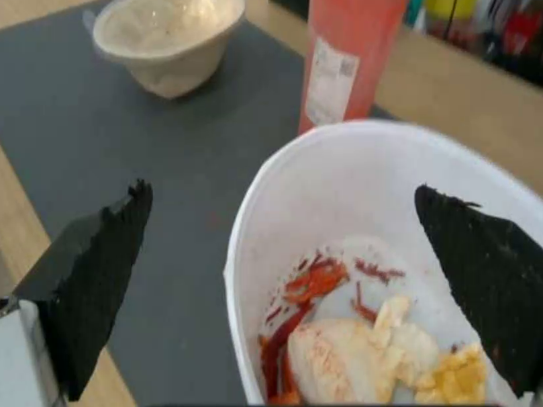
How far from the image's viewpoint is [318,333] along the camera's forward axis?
0.787ft

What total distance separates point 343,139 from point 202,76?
239 mm

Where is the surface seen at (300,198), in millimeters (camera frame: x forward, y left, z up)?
(279, -24, 4)

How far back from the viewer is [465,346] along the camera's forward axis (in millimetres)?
261

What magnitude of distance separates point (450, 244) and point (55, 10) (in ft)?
2.256

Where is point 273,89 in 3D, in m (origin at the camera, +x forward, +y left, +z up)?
(0.483, -0.003, 0.130)

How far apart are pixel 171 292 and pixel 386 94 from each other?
0.387 m

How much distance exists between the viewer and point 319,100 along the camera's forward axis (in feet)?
0.935

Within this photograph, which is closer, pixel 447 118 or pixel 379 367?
pixel 379 367

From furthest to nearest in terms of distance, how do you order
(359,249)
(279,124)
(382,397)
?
(279,124), (359,249), (382,397)

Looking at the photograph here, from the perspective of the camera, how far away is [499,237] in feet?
0.303

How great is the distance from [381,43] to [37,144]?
40.6cm

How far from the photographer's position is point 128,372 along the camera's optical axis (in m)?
0.267

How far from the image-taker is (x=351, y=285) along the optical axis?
290 millimetres

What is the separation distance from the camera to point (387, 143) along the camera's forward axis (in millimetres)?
277

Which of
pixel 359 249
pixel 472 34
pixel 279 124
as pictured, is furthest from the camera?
pixel 472 34

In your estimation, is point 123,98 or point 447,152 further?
point 123,98

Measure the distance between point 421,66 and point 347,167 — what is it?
367mm

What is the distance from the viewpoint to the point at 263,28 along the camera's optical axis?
57.9 centimetres

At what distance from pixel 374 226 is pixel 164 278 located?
20.5 centimetres

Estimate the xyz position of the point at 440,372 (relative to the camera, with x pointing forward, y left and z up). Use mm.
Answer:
(240, -122, -92)

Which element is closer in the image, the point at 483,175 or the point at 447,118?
the point at 483,175

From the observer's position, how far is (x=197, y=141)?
413mm
